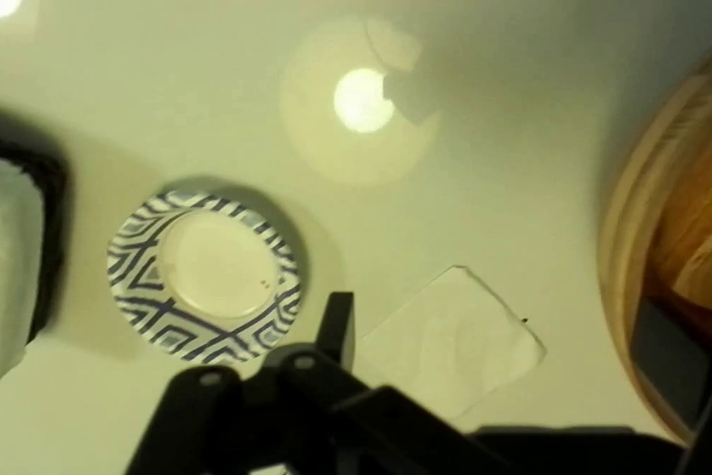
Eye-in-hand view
Determine the physical width of the patterned paper bowl @ (x=202, y=271).
=> 5.8 inches
Where along the depth axis is the patterned paper bowl @ (x=202, y=271), counting from the camera?
=> 17.4 inches
How far is the napkin @ (x=452, y=347) from the patterned paper bowl @ (x=202, y=271)?
=> 8.9 inches
